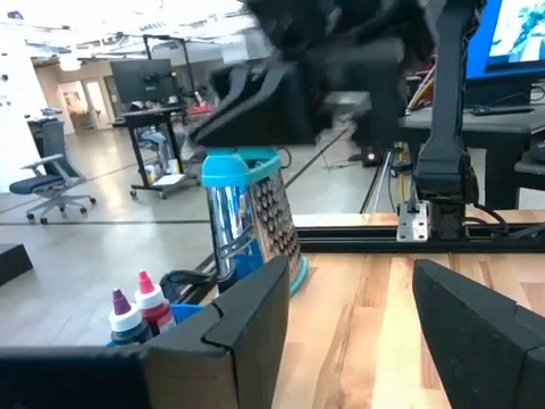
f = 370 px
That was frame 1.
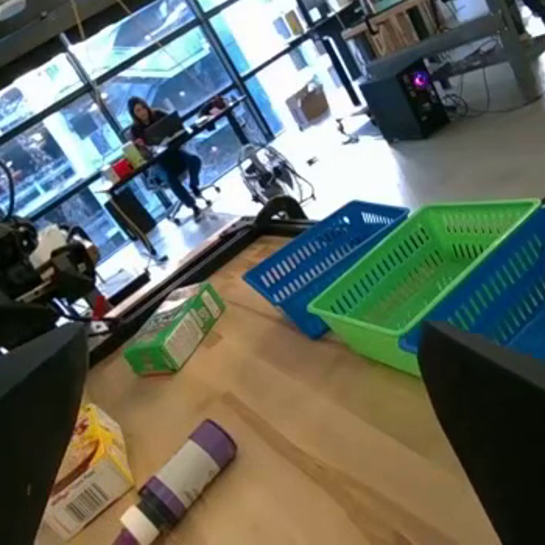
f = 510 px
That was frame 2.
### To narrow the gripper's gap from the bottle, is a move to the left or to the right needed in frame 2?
left

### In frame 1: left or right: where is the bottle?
left

